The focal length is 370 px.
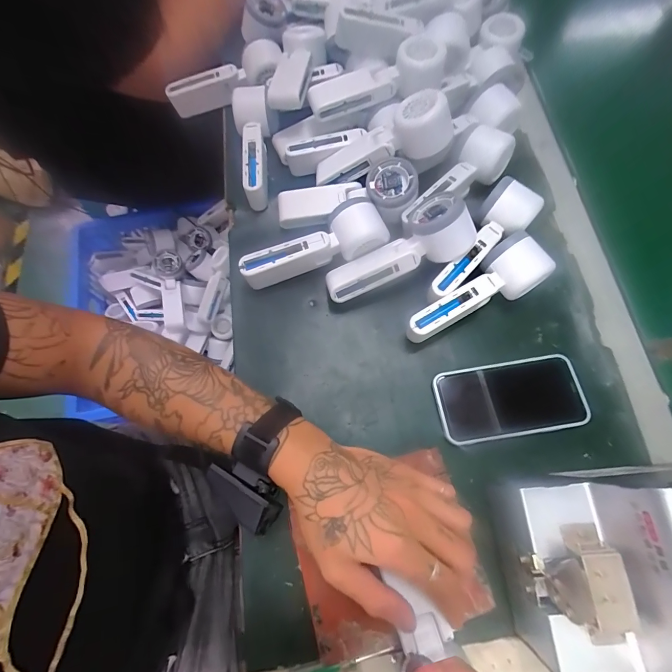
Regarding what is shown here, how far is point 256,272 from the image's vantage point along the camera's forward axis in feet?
1.31

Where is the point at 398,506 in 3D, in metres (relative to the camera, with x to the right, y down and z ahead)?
(0.046, 0.127, 0.272)

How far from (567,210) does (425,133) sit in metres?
0.20

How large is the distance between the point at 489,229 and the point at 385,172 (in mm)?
131

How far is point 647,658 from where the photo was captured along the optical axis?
0.815ft

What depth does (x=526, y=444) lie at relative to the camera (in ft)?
1.21

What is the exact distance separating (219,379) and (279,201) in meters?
0.23

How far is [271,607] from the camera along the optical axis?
332mm

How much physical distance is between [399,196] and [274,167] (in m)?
0.18

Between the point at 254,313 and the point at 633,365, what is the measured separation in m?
0.41

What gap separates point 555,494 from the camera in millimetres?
287

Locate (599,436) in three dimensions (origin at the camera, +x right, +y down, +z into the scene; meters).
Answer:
(0.262, 0.100, 0.365)

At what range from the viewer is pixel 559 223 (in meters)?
0.44

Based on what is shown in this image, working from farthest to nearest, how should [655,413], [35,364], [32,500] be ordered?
1. [655,413]
2. [35,364]
3. [32,500]

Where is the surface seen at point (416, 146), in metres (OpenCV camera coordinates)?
(0.090, -0.211, 0.407)

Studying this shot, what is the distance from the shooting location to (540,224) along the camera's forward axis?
44.0cm

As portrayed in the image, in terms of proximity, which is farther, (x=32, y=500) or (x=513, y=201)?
(x=513, y=201)

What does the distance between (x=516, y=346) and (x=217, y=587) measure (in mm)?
462

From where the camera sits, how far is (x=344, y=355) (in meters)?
0.41

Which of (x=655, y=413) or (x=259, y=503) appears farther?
(x=655, y=413)

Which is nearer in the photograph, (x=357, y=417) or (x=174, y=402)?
(x=174, y=402)

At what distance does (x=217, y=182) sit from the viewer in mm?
740

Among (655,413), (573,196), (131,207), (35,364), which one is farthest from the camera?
(131,207)
